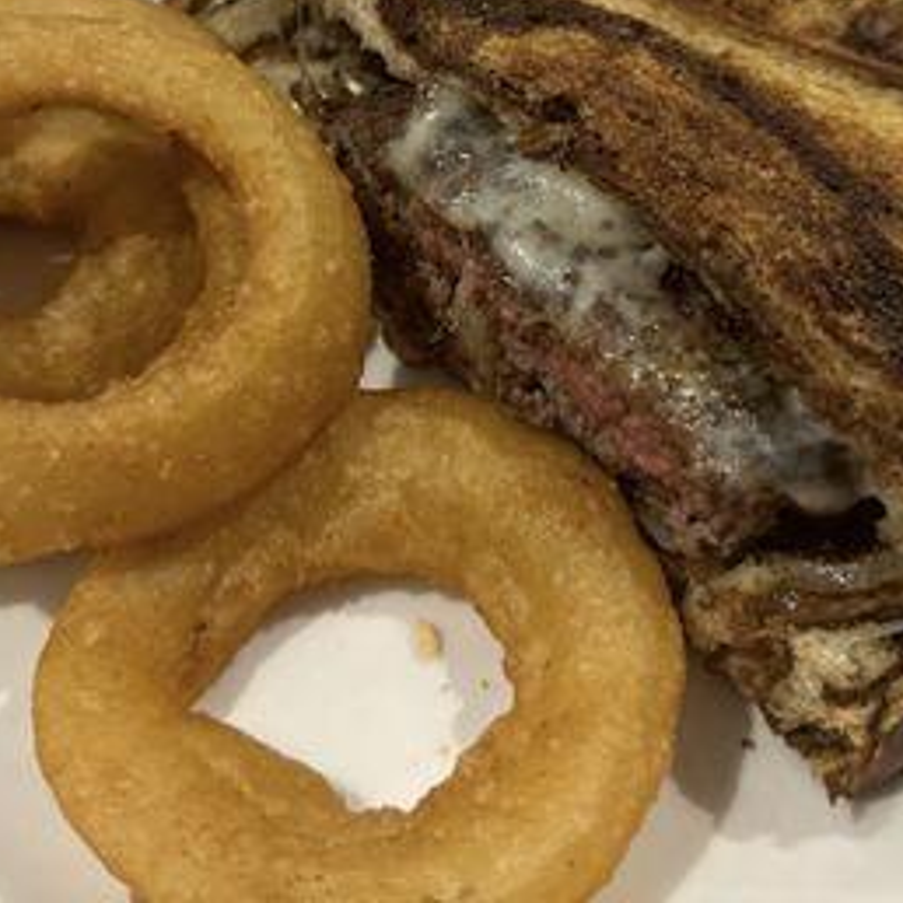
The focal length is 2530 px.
Prompt: How far off is the golden fried onion ring at 85,446 from whoever took this picture? Use cm.
Response: 26.7 cm.

